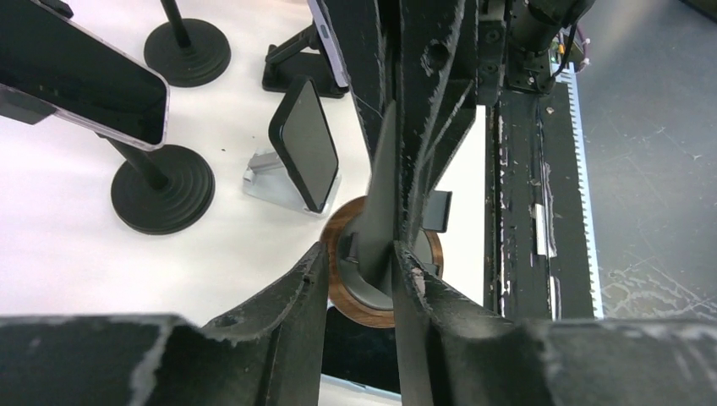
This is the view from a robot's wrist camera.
Q: What's the z-distance of the surface at (525, 36) from the camera, in cm? Reply in plain English.
A: In camera coordinates, the surface at (525, 36) has a depth of 55.6 cm.
Q: Please give distance of the surface at (511, 151) from the surface at (295, 50). In cm, please. Reply in plain English.
A: A straight line from the surface at (511, 151) to the surface at (295, 50) would be 32.2 cm long.
Q: How far away does the surface at (109, 183) sit from the point where this was shot, in cm? Reply in plain English.
A: Seen from the camera, the surface at (109, 183) lies at a depth of 42.8 cm.
Q: What is the depth value of the surface at (295, 50), in cm? Reply in plain English.
A: From the look of it, the surface at (295, 50) is 46.3 cm from the camera.
Q: What distance is the surface at (325, 198) from the camera at, in cm? Reply in plain English.
A: Measured from the camera, the surface at (325, 198) is 43.0 cm away.
Q: Let me know the depth of the surface at (188, 149). In cm, please. Reply in plain English.
A: Measured from the camera, the surface at (188, 149) is 44.4 cm away.
